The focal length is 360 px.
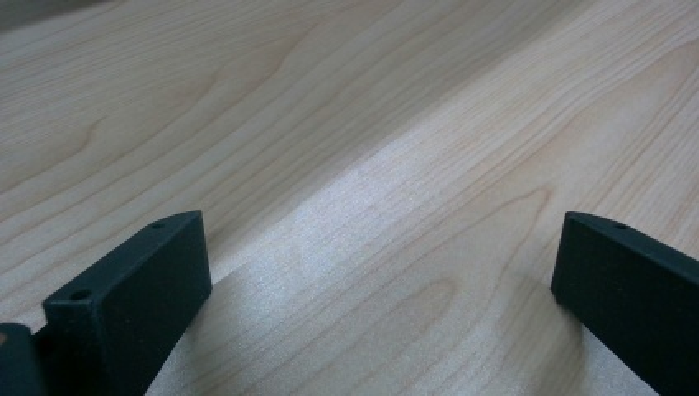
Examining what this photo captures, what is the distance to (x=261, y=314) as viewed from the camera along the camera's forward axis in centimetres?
11.1

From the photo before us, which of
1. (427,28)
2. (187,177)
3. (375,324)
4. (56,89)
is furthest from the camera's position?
(427,28)

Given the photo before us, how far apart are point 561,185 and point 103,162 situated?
7.20 inches

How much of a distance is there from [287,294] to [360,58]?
0.418 ft

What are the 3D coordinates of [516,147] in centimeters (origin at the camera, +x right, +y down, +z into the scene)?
(7.1, -2.2, 15.2)

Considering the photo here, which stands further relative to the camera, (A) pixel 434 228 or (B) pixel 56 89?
(B) pixel 56 89

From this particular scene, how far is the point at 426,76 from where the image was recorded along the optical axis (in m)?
0.178

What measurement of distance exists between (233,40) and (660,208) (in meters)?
0.211

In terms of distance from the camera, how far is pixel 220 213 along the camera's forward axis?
13.0 cm

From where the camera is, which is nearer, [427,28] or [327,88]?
[327,88]

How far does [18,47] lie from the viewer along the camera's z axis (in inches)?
7.33

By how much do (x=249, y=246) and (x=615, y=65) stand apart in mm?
205

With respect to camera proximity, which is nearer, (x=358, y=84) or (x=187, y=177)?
(x=187, y=177)

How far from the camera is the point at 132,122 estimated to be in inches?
6.12

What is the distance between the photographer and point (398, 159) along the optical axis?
14.7cm

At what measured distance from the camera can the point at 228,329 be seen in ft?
0.355

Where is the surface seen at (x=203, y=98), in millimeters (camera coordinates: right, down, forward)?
(-68, -47, 166)

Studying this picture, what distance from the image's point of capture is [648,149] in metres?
0.153

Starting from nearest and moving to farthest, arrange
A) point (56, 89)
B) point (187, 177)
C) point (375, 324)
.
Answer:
point (375, 324) → point (187, 177) → point (56, 89)

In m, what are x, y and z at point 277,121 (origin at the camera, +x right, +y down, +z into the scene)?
(-0.032, -0.034, 0.157)

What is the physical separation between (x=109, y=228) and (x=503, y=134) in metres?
0.160

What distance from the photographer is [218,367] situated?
102 millimetres

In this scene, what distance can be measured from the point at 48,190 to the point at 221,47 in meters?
0.105
